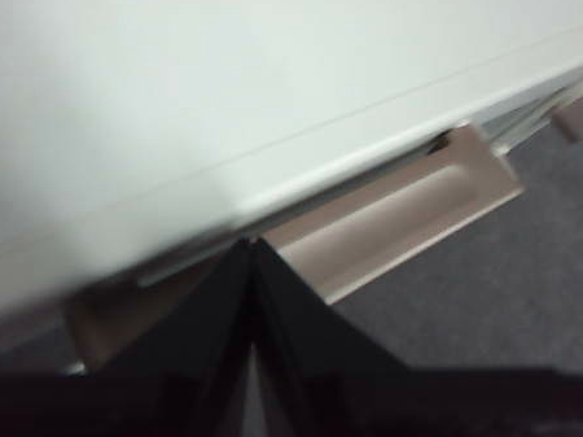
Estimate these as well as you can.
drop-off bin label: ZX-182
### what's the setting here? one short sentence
it's looking down past the edge of a big white surface toward a dark grey floor.

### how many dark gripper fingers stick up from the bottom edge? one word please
two

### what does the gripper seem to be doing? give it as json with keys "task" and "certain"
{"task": "reaching toward a pinkish-brown tray-like part under a white edge", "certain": false}

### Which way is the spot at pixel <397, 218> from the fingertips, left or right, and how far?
Something like 4.0cm right.

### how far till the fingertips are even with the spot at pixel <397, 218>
The spot at pixel <397, 218>: 4.3cm.

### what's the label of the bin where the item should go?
bin ZX-182

